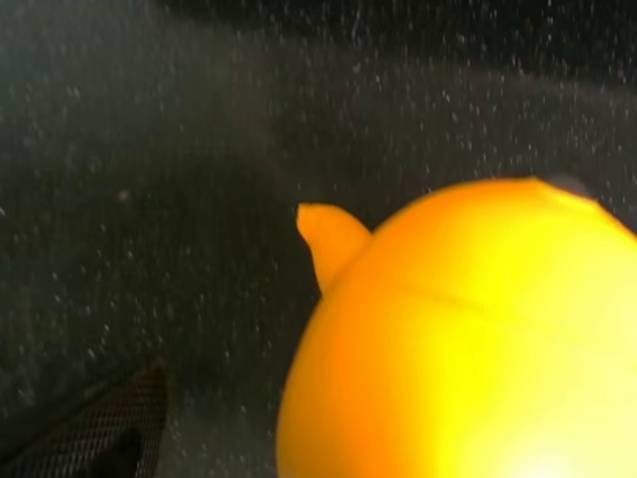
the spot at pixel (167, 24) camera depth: 0.241m
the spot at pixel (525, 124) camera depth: 0.200m
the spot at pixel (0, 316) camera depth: 0.226m
